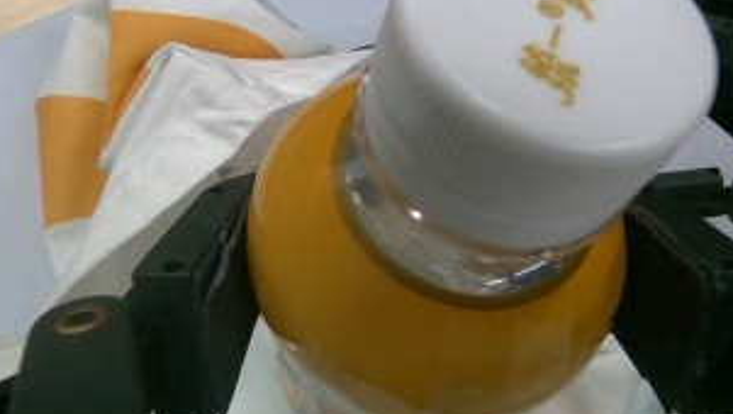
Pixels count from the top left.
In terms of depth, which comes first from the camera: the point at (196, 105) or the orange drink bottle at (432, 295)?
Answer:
The orange drink bottle at (432, 295) is closer.
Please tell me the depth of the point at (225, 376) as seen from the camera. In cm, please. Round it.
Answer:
The camera is 8 cm from the point at (225, 376).
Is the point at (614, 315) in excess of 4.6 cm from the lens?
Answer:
yes
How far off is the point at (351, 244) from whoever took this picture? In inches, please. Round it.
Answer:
Approximately 3 in.
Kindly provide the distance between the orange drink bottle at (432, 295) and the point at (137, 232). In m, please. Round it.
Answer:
About 0.14 m.
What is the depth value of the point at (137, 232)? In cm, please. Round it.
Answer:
The camera is 18 cm from the point at (137, 232).
